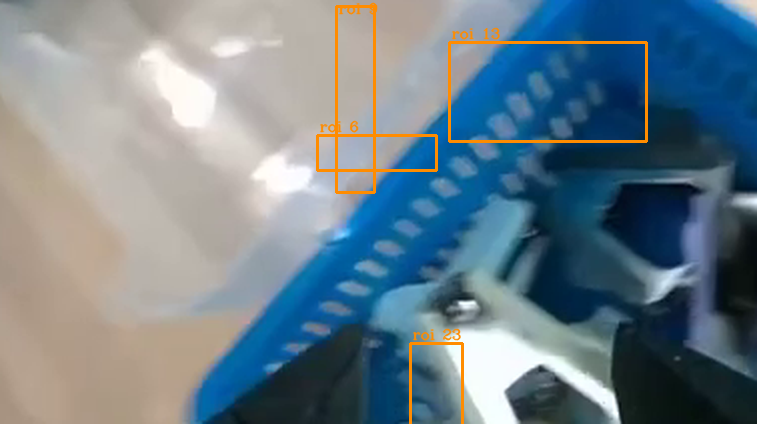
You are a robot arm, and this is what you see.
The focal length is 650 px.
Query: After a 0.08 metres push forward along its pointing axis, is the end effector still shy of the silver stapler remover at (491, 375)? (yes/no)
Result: No
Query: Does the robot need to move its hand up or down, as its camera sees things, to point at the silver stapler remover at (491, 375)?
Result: down
